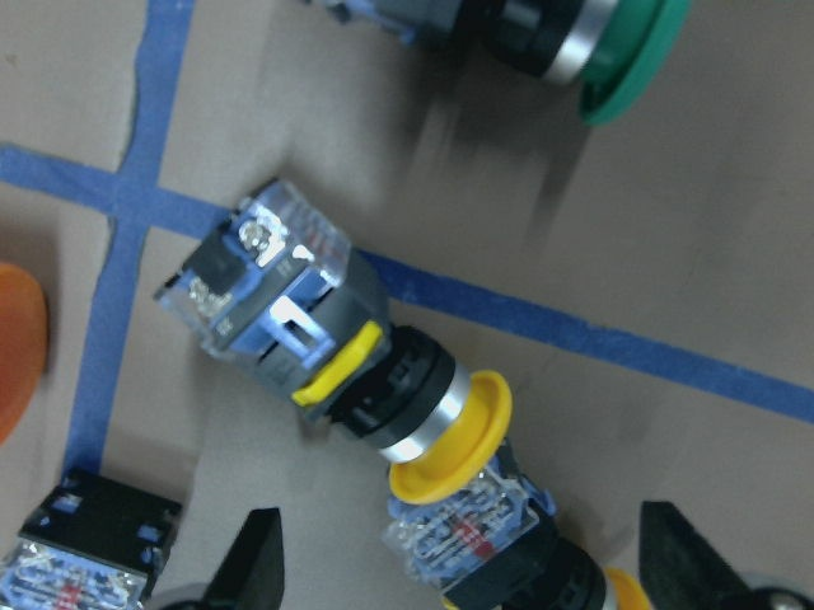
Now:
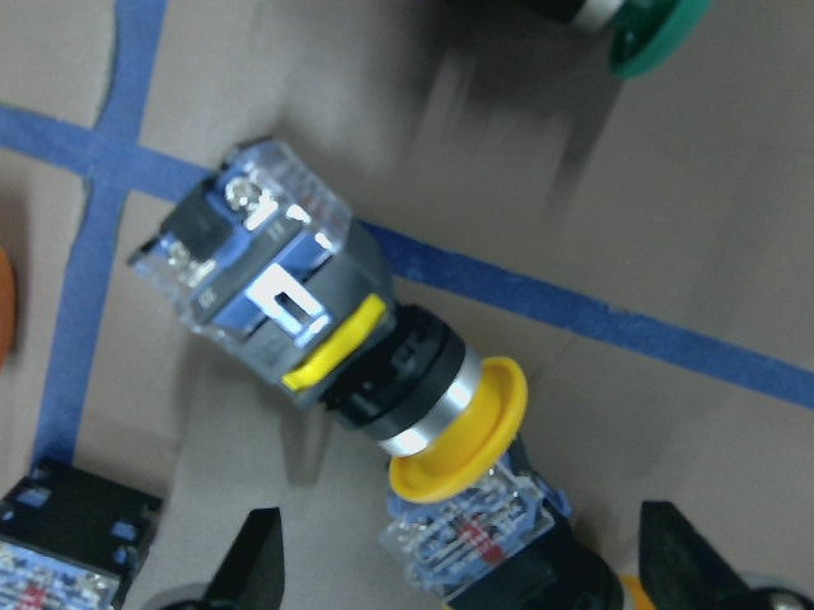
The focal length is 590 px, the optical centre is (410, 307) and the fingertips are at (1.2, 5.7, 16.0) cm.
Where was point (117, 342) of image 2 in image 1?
[140, 362]
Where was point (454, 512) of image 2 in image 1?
[448, 512]
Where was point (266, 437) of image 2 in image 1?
[277, 446]
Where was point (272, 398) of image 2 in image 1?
[283, 410]
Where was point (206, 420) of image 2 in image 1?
[222, 430]
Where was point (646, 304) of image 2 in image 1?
[622, 320]
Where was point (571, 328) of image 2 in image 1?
[553, 343]
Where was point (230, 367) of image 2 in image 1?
[244, 384]
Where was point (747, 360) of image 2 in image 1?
[717, 369]
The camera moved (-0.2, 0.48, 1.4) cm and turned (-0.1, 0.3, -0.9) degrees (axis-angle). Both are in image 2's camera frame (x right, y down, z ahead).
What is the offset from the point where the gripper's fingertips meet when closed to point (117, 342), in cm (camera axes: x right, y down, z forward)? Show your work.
Match in image 1: (140, 362)
Lens distortion: small
With the camera's turn undone = (140, 362) rotated by (0.1, -0.3, 0.9) degrees = (135, 357)
Shift in x = 135 - 117 = 18 px
Pixels from centre = 135 - 410 = -275 px
Depth = (focal length * move right - pixels from centre * move ahead) / shift = (590 * (-0.2) - (-275) * 1.4) / 18 = (-118 - (-385)) / 18 = 267 / 18 = 14.8 cm
Right of the camera = (x - centre x) * depth / focal length = (117 - 410) * 14.8 / 590 = -7.3 cm
Down from the camera = (y - centre y) * depth / focal length = (342 - 307) * 14.8 / 590 = 0.9 cm
Offset = (right, down, depth) - fingertips = (-7.3, 0.9, 14.8) - (1.2, 5.7, 16.0) = (-8.5, -4.8, -1.2) cm
Between the fingers? no
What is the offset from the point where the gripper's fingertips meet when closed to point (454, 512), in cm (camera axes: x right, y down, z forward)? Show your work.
Match in image 1: (448, 512)
Lens distortion: small
With the camera's turn undone = (448, 512) rotated by (0.1, -0.3, 0.9) degrees = (442, 511)
Shift in x = 442 - 454 = -12 px
Pixels from centre = 442 - 410 = 32 px
Depth = (focal length * move right - pixels from centre * move ahead) / shift = (590 * (-0.2) - 32 * 1.4) / (-12) = (-118 - 44.8) / (-12) = -162.8 / (-12) = 13.6 cm
Right of the camera = (x - centre x) * depth / focal length = (454 - 410) * 13.6 / 590 = 1.0 cm
Down from the camera = (y - centre y) * depth / focal length = (512 - 307) * 13.6 / 590 = 4.7 cm
Offset = (right, down, depth) - fingertips = (1.0, 4.7, 13.6) - (1.2, 5.7, 16.0) = (-0.2, -1.0, -2.4) cm
Between the fingers? maybe
